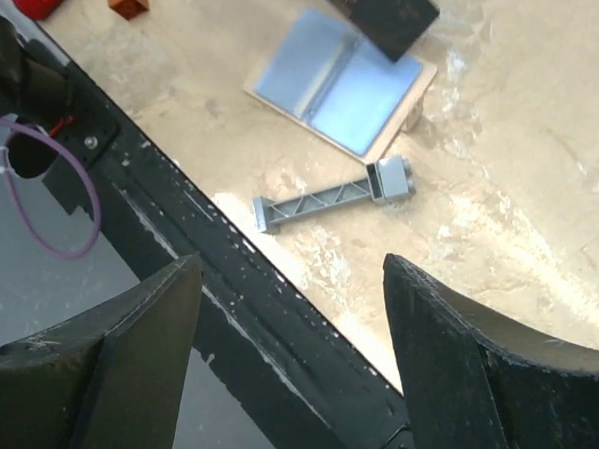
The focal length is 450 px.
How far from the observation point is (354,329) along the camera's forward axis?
38.9cm

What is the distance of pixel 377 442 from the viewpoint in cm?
36.9

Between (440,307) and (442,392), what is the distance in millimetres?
17

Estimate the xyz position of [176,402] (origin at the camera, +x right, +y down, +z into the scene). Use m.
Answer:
(-0.034, 0.049, 0.124)

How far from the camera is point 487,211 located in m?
0.360

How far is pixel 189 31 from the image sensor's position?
478 millimetres

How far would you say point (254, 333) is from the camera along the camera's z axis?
416mm

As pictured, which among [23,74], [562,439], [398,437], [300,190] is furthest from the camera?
[23,74]

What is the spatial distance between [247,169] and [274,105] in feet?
0.219

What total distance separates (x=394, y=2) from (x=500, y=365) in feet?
1.126

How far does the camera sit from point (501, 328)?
0.086 m

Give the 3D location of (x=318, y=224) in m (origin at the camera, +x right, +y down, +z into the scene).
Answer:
(0.017, 0.000, 0.408)

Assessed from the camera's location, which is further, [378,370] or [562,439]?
[378,370]

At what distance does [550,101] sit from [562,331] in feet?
0.583

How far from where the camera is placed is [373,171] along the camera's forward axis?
364 millimetres

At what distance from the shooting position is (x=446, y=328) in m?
0.089

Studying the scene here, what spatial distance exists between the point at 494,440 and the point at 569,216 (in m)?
0.324

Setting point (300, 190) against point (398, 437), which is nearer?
point (398, 437)

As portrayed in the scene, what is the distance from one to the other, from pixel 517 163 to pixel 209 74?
1.009 ft

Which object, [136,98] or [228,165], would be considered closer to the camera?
[228,165]

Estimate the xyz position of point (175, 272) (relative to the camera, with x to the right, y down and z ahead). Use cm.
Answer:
(-3.4, 1.3, 12.3)

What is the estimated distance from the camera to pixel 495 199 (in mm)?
359

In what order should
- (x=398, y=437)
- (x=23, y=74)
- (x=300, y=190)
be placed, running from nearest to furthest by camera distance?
(x=398, y=437), (x=300, y=190), (x=23, y=74)
